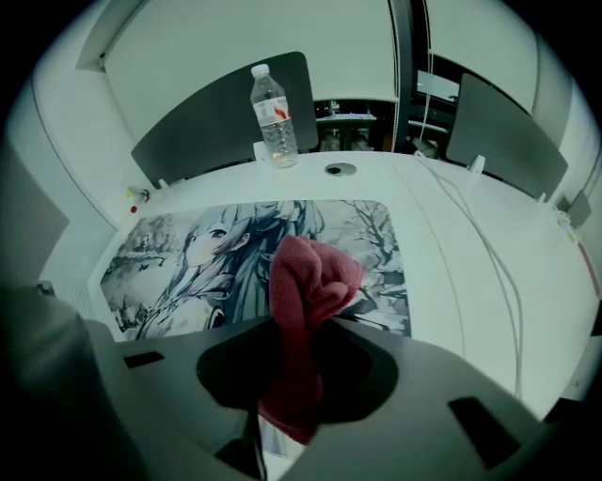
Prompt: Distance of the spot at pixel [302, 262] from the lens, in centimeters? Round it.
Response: 9cm

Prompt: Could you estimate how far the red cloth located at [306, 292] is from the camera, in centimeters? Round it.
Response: 9cm

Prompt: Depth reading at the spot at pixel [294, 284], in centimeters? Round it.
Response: 9cm

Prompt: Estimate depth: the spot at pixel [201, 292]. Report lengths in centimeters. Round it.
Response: 15cm

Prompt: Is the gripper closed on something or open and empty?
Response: Closed on something

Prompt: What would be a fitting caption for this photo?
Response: A gripper holds a red cloth over a white desk with an anime-style mat and a water bottle.

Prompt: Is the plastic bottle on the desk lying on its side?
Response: No, it's upright

